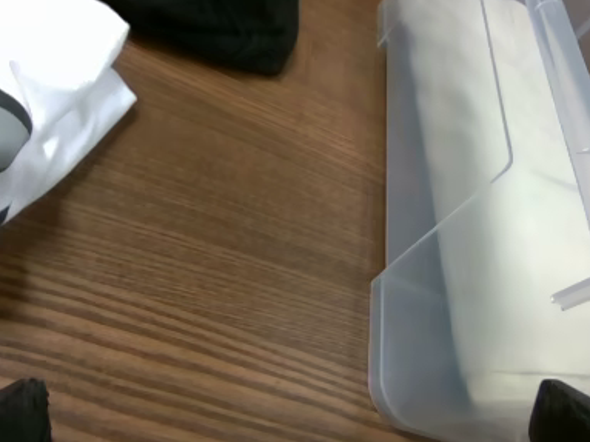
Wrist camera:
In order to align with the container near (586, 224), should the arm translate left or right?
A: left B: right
B
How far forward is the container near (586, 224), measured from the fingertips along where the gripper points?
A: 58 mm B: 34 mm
A
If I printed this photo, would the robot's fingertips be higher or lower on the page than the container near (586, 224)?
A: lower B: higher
A
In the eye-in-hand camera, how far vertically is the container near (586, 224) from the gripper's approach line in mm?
11 mm up.
